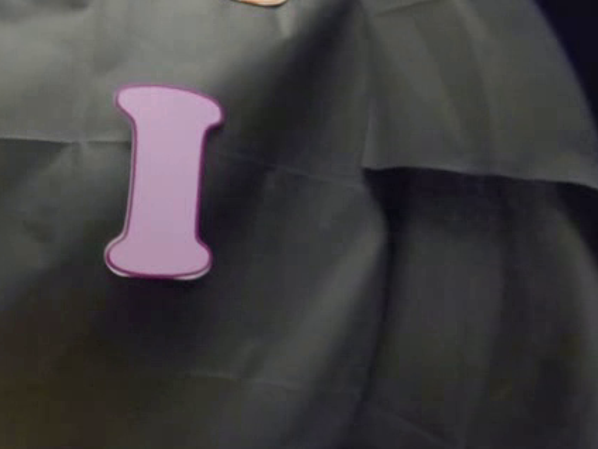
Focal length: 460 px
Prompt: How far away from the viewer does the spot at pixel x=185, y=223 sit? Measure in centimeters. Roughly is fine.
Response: 70 cm.

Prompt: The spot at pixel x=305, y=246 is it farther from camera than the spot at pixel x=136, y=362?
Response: Yes.

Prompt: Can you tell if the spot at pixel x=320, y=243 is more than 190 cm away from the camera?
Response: No.

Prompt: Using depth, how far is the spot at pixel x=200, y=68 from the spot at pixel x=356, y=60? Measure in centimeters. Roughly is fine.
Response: 33 cm.

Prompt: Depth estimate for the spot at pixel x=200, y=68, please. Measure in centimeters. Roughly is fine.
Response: 74 cm.

